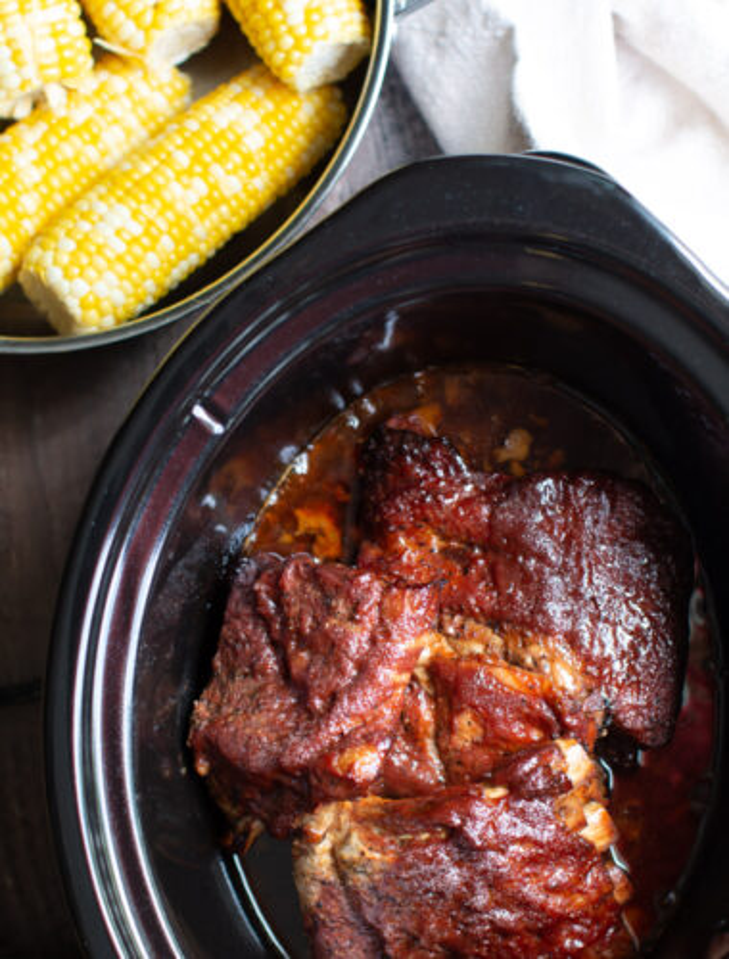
length (the corn on the cob seen at [179, 200]) ... 153 mm
the cooked pork rib seen at [540, 566] measured length ... 150 mm
depth reading for the corn on the cob seen at [179, 200] ... 619 mm
the corn on the cob seen at [179, 200] width estimate ... 53 mm
lens-to-cooked pork rib seen at [540, 566] distance ... 588 mm
